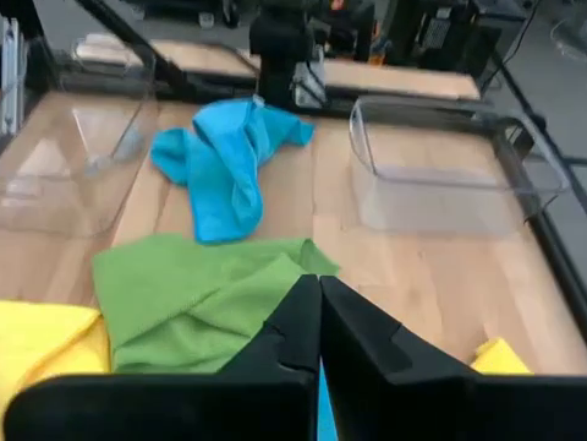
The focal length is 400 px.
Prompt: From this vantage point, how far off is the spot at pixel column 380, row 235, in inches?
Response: ~19.5 in

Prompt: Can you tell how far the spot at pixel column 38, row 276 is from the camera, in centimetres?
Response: ~40.4 cm

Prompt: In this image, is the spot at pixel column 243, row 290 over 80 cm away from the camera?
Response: Nope

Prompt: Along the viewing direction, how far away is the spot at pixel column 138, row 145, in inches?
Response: ~21.0 in

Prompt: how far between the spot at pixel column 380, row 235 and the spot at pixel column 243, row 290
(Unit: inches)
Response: ~8.0 in

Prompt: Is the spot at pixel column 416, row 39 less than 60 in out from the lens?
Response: Nope

